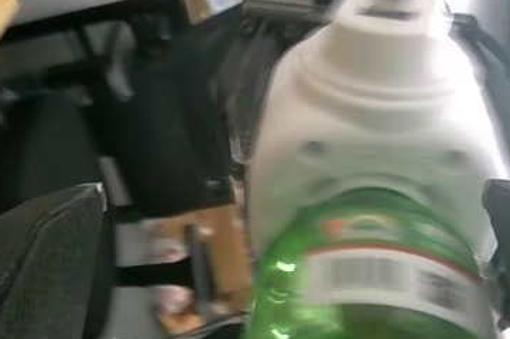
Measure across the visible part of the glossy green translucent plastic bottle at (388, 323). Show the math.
Actual size ≈ 4.1 cm
Endpoints: (249, 323), (492, 323)
Size in the image = 492 − 249 = 243 px
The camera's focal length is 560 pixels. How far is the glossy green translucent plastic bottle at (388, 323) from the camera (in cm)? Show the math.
Distance from the camera = focal length × actual size ÷ size in the image = 560 × 4.1 ÷ 243 = 9.4 cm
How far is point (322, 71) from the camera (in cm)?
11.3
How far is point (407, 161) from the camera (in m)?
0.11
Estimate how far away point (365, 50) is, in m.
0.11
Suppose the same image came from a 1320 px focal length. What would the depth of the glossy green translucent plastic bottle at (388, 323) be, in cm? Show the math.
Distance from the camera = focal length × actual size ÷ size in the image = 1320 × 4.1 ÷ 243 = 22.3 cm
